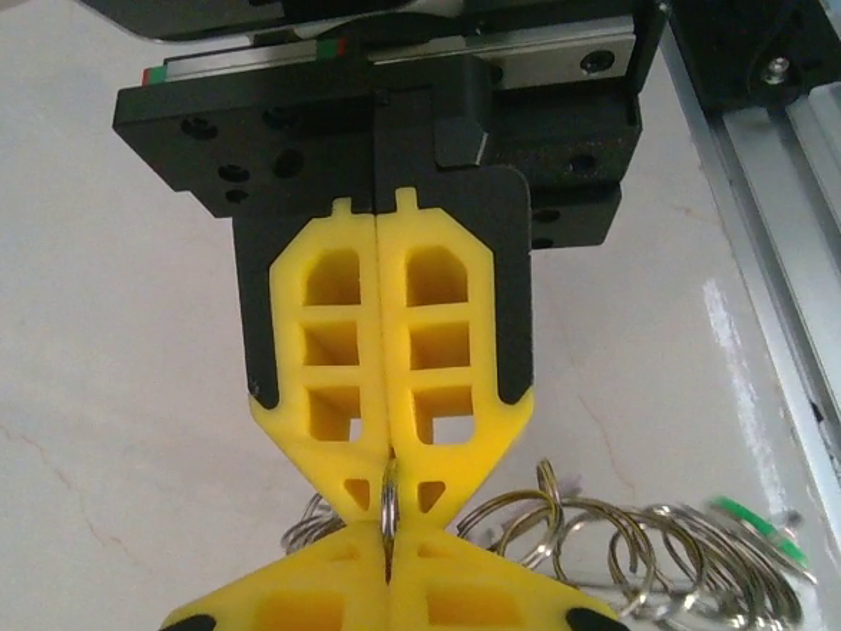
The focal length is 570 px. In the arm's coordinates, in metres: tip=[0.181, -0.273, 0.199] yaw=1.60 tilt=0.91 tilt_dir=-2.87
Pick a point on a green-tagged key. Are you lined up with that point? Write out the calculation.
Green-tagged key: at (755, 521)
Going straight down, the gripper lands at: (514, 582)
Error right in the picture ≈ 0.102 m
Error up in the picture ≈ 0.022 m
Picture right, in the arm's axes = (cos(yaw), sin(yaw)) = (cos(1.60), sin(1.60)) = (-0.029, 1.000)
Picture up, in the arm's axes = (-sin(yaw), cos(yaw)) = (-1.000, -0.029)
Move = error right · picture right + error up · picture up = 0.102 · (-0.029, 1.000) + 0.022 · (-1.000, -0.029) = (-0.025, 0.101) m
Target = tip + move = (0.181, -0.273) + (-0.025, 0.101) = (0.156, -0.172) m
Distance to move = √((-0.025)² + 0.101²) = 0.104 m
Lined up (within 0.02 m)? 0.104 ≥ 0.02, so no
